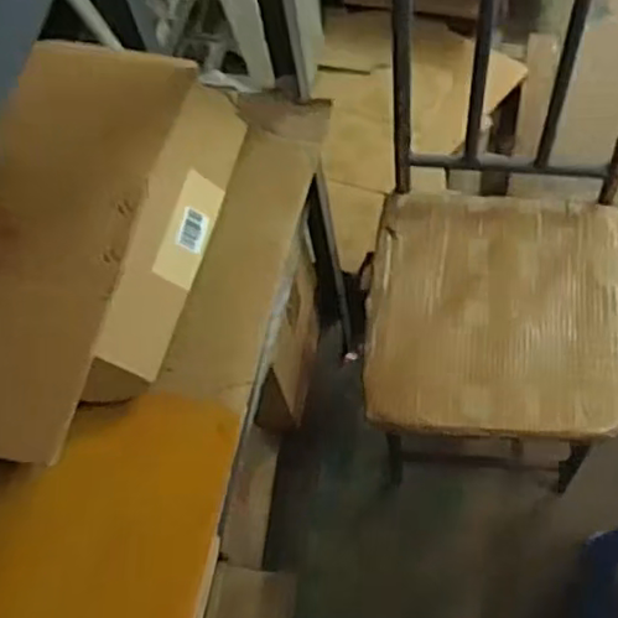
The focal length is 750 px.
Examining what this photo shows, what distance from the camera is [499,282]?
108.4cm

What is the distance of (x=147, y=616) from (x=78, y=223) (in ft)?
1.36

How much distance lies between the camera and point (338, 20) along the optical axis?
184.0 cm

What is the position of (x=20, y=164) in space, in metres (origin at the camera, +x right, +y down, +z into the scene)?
(-0.279, -0.138, 0.807)

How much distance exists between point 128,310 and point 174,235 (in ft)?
0.35

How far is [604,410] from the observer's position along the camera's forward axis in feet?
3.18

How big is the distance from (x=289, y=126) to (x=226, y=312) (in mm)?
281

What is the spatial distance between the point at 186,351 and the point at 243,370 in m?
0.07

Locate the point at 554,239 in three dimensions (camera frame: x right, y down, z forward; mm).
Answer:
(370, -100, 1101)

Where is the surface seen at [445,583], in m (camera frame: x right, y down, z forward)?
(0.257, 0.516, 1.336)

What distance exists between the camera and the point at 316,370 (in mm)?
1390

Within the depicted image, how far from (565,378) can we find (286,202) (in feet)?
1.46

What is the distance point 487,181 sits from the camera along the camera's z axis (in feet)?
5.37

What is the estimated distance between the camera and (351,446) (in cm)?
140.0

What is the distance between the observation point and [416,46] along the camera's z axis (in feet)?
5.49

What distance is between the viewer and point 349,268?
1.53 meters

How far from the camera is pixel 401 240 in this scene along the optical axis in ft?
3.72

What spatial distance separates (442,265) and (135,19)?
0.54m
